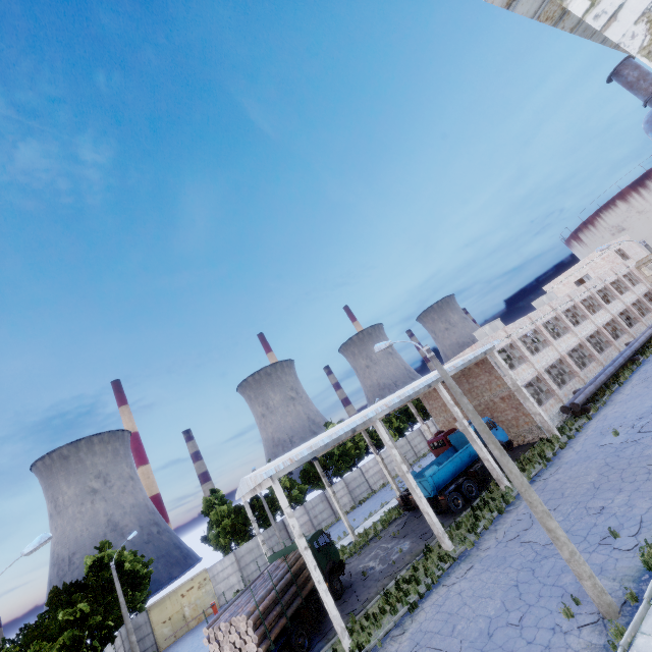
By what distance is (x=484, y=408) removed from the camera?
97.7 ft

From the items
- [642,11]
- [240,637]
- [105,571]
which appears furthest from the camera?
[105,571]

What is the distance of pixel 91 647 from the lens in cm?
2541

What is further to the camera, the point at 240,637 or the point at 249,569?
the point at 249,569

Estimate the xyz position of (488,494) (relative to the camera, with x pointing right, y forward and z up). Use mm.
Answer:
(10888, 21844, -11297)

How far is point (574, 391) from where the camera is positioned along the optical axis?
95.6ft

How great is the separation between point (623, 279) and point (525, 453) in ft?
114

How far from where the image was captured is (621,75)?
10266mm

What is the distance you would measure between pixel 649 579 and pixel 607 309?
38458mm

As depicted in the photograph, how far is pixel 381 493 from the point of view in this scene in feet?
135

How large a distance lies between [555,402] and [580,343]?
32.5 ft

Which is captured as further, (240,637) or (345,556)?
(345,556)

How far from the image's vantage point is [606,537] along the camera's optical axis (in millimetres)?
11992

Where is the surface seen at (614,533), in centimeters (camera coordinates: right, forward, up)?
(1040, 1173, -746)

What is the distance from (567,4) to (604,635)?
13.7 m

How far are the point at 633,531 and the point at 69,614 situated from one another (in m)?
37.8

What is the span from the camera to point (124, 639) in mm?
28953

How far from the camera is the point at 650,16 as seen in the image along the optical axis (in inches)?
120

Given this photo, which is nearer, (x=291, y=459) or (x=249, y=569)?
(x=291, y=459)

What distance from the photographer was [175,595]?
32.6 m

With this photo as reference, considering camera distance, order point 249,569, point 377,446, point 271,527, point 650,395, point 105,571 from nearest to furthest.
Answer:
point 650,395
point 105,571
point 249,569
point 271,527
point 377,446

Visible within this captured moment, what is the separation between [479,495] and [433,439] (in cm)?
963

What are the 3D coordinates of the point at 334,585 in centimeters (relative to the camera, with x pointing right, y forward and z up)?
(53, 1986, -1579)
